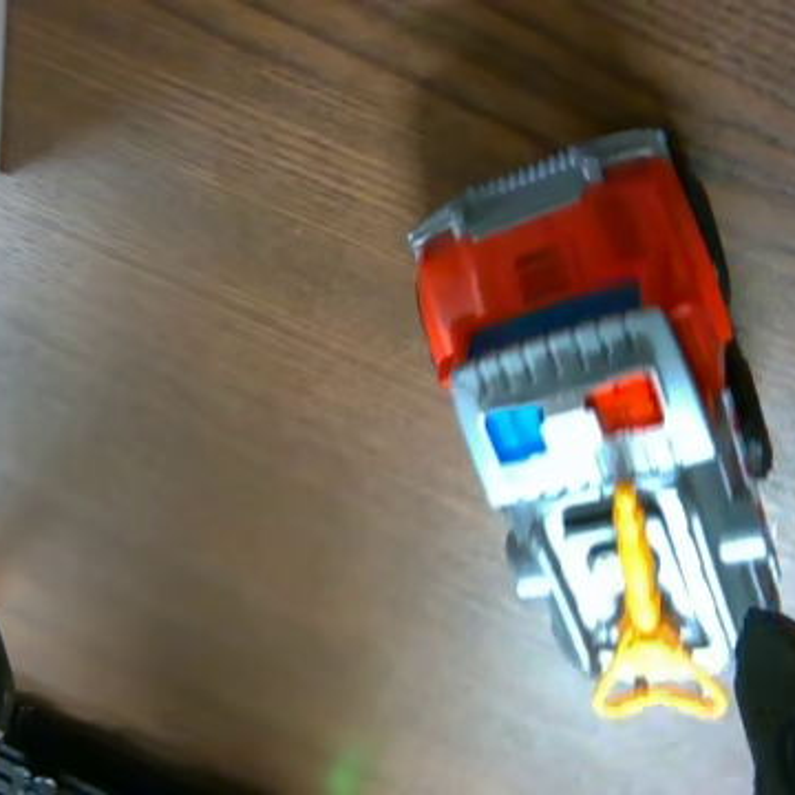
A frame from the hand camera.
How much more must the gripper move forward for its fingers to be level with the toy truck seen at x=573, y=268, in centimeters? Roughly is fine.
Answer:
6 centimeters
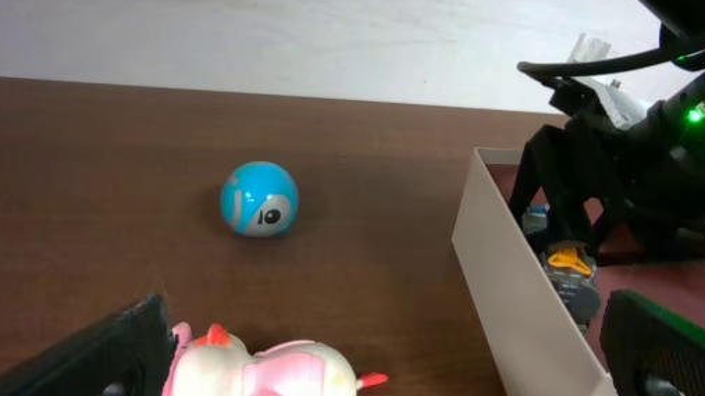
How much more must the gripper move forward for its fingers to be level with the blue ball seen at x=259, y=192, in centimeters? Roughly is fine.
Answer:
22 centimeters
